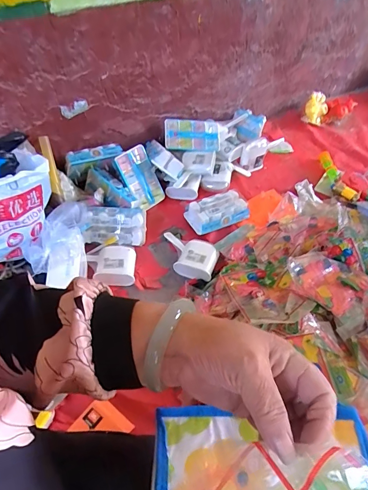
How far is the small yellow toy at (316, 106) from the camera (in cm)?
148.8
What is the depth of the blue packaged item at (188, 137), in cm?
117.1
